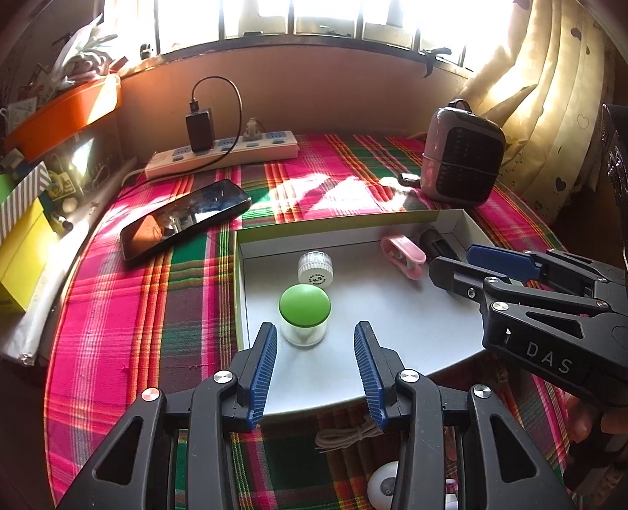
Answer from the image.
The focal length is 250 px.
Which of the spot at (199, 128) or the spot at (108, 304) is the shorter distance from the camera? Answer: The spot at (108, 304)
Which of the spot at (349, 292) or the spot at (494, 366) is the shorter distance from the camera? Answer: The spot at (494, 366)
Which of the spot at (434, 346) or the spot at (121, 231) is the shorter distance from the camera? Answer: The spot at (434, 346)
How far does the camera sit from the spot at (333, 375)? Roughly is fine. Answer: Approximately 15 cm
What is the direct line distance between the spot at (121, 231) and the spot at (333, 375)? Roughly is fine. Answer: Approximately 28 cm
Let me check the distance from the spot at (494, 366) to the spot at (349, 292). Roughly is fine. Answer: Approximately 13 cm
